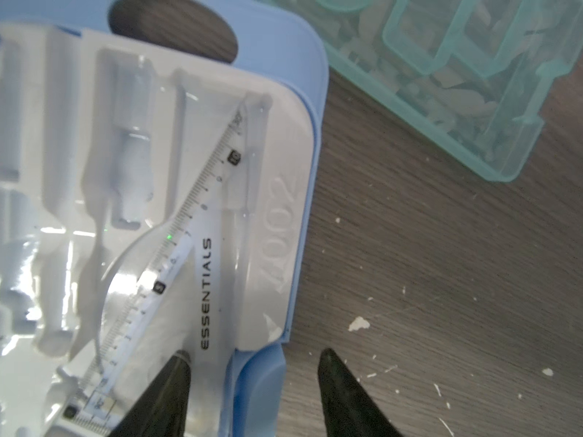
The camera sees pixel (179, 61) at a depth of 0.07 metres.
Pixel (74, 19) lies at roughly 0.06 metres from the camera.
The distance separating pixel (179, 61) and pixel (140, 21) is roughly 0.03 metres.
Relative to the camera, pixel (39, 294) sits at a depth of 0.06 metres.
